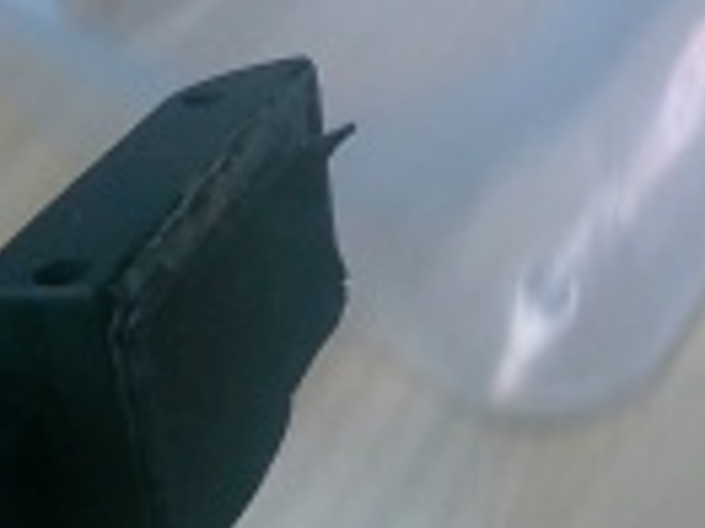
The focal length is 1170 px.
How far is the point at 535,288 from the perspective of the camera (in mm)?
232

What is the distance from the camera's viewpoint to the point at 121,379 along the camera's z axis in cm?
7.6

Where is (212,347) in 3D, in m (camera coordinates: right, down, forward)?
(-0.009, 0.005, 0.085)

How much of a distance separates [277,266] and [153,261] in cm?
1.7

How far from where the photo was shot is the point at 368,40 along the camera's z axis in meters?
0.28

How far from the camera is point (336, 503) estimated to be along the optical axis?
8.91 inches

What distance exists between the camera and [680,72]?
24.4 centimetres

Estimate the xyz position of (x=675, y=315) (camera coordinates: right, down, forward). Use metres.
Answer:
(0.061, 0.010, 0.218)

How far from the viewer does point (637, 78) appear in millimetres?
248

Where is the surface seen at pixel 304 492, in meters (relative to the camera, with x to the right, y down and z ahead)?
(-0.007, 0.042, 0.229)

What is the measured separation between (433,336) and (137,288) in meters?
0.16

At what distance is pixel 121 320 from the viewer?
0.07 m

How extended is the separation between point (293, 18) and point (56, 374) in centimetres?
22.6

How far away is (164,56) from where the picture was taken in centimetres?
30.2

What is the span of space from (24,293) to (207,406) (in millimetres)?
15

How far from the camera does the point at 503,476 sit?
0.22 metres
